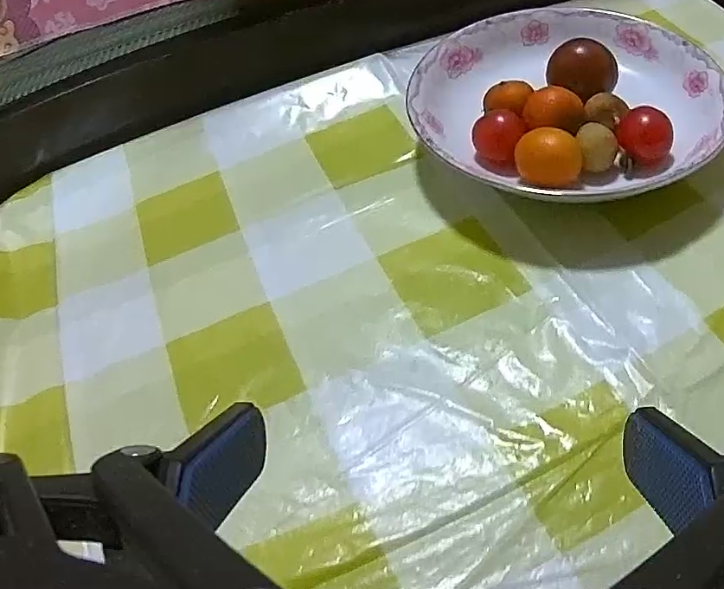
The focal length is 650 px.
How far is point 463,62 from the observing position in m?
0.382

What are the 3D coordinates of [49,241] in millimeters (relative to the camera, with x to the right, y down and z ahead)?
(-196, -31, 369)

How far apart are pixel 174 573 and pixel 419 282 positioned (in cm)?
24.6

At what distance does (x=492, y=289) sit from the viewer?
29.7 cm

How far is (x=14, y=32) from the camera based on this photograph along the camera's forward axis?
365 millimetres

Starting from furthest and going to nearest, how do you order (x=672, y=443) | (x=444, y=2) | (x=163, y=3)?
(x=444, y=2), (x=163, y=3), (x=672, y=443)

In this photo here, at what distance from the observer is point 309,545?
0.760ft

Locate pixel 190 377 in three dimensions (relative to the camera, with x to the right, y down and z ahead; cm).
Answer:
(-8.0, 3.8, 29.1)

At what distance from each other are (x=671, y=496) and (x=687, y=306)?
183 mm

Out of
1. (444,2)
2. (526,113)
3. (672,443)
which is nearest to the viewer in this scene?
(672,443)

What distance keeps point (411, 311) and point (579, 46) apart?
0.602ft

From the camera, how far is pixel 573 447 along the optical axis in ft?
0.784

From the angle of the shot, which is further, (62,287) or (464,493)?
(62,287)

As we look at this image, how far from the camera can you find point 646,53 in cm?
35.9

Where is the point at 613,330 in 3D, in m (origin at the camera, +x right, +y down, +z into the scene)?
(0.111, 0.017, 0.269)

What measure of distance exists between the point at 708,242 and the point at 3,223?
425 mm

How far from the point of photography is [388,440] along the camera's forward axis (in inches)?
10.08

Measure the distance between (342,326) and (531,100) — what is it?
6.12 inches

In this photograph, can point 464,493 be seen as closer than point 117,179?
Yes

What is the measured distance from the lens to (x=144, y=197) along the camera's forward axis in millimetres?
382

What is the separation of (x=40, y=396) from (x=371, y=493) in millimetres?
175

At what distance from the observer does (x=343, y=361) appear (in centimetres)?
28.5
